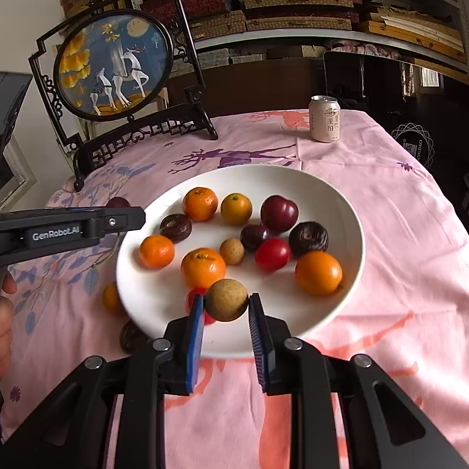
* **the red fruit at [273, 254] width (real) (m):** 0.033
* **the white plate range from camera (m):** 0.219
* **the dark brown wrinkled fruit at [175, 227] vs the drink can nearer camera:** dark brown wrinkled fruit
